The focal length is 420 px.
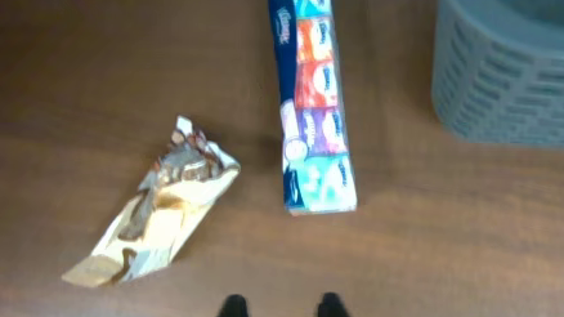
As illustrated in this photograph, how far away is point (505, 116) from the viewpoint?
342 millimetres

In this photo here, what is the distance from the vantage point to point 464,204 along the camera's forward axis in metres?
0.445

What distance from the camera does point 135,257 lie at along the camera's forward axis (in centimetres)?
44.4

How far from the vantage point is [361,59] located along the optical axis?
51.2 cm

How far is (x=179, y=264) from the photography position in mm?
482

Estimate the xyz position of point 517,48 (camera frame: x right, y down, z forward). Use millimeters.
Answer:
(122, -57, 210)

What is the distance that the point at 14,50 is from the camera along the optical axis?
60.4cm

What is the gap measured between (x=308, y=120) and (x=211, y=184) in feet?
0.392

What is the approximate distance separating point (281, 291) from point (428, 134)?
0.242 metres

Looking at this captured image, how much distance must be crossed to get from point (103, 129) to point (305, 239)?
29.5 cm

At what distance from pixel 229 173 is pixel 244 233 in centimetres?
8.8

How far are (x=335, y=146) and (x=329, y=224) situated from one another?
0.309ft

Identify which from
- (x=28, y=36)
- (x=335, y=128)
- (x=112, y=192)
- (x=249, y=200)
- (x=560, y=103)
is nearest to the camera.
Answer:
(x=560, y=103)

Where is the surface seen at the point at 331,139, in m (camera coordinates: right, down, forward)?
(0.051, -0.019, 0.429)

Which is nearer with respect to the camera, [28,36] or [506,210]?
[506,210]

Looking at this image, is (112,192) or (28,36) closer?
(112,192)

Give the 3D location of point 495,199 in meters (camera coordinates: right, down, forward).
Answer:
(0.232, 0.044, 0.441)

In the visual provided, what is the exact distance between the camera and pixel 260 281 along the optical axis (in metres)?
0.461

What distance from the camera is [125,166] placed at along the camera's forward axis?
525 millimetres

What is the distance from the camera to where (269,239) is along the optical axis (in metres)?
0.471

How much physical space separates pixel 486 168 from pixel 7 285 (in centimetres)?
57.6

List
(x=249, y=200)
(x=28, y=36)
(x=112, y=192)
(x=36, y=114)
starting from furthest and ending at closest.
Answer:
1. (x=28, y=36)
2. (x=36, y=114)
3. (x=112, y=192)
4. (x=249, y=200)
